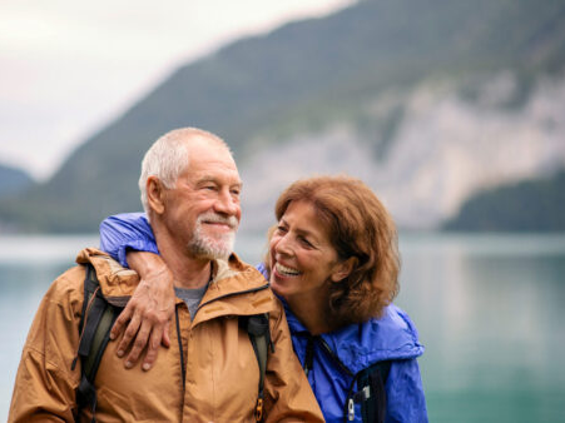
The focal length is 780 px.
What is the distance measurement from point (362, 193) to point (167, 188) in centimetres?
102

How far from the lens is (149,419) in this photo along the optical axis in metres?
3.42

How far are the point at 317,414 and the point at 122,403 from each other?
3.13 feet

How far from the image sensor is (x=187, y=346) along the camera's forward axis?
3535 mm

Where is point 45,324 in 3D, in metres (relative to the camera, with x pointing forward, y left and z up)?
(3.38, 1.04, -0.50)

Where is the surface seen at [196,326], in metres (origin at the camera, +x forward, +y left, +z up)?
(3.55, 0.40, -0.53)

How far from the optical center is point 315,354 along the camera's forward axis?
4.17 m

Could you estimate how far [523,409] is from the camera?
12846 mm

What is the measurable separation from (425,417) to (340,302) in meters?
0.74

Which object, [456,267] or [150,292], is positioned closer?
[150,292]

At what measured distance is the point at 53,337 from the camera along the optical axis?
3345 mm

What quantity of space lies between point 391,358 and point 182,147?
58.5 inches

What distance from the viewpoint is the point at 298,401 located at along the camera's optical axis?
376cm

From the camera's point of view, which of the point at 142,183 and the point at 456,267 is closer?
the point at 142,183

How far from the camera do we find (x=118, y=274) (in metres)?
3.53

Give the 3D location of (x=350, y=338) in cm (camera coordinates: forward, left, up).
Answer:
(404, -35, -66)

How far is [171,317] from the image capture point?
3.53 m

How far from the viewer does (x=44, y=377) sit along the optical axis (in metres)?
3.35

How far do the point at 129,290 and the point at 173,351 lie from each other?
0.34 m

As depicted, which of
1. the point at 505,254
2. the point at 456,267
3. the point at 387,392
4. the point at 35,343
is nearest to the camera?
the point at 35,343

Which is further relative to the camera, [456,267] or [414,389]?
[456,267]

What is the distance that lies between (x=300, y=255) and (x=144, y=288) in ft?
3.30

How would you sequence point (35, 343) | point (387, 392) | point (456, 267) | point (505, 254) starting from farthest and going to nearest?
point (505, 254), point (456, 267), point (387, 392), point (35, 343)
